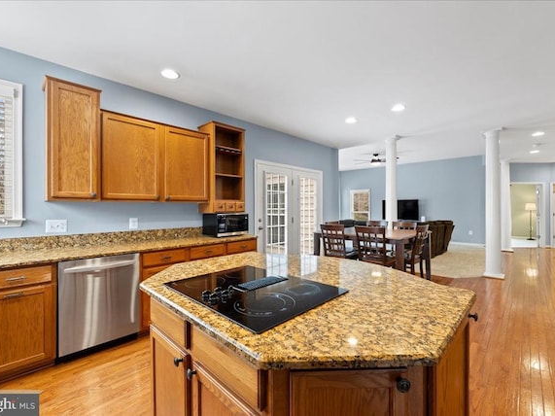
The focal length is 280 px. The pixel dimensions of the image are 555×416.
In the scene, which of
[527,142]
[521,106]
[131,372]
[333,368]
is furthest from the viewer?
[527,142]

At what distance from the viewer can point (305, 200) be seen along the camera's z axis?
5396 mm

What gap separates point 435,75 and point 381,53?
78 centimetres

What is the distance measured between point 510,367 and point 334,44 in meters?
2.96

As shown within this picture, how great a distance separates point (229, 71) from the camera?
276 cm

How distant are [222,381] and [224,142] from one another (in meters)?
3.43

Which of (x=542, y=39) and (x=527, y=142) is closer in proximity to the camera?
(x=542, y=39)

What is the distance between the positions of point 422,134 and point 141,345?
5.43m

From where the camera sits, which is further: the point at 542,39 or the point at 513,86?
the point at 513,86

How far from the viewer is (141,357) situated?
2.36m

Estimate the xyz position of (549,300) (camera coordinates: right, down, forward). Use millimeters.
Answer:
(3579, 1221, 3553)

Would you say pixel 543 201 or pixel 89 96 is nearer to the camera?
pixel 89 96

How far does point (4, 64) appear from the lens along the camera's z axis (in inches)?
95.5

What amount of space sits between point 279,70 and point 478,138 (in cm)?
485

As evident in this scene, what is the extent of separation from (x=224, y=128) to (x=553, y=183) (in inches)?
376

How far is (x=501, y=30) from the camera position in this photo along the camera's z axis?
2058 millimetres

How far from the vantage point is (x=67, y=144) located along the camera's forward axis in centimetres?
249

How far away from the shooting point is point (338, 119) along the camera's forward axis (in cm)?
415

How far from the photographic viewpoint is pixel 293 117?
4.08m

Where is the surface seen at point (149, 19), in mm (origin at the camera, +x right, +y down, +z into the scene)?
(-926, -1361, 2020)

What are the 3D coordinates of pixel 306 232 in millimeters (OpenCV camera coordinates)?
(579, 488, 5399)

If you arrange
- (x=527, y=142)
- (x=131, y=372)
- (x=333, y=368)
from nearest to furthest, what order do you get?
1. (x=333, y=368)
2. (x=131, y=372)
3. (x=527, y=142)

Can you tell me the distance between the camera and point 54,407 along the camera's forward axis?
178 centimetres
